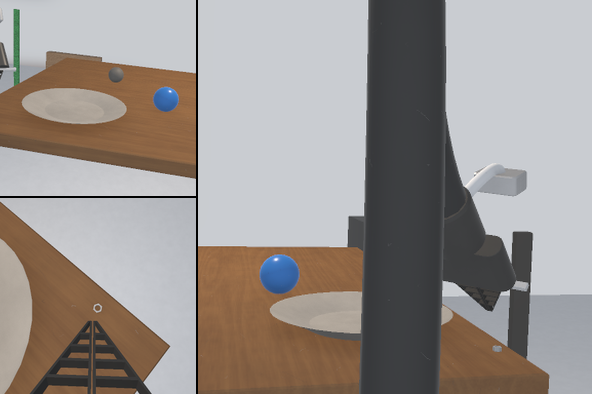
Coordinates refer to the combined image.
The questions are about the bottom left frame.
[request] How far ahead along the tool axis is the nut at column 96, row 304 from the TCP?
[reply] 0.048m
